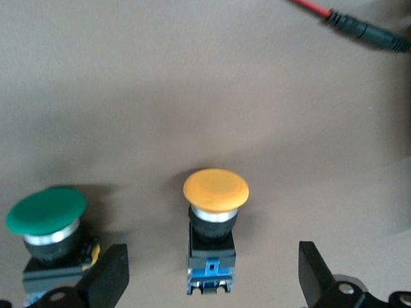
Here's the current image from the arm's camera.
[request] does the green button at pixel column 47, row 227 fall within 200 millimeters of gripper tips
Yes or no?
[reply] Yes
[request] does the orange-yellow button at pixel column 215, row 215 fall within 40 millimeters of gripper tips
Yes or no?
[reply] Yes
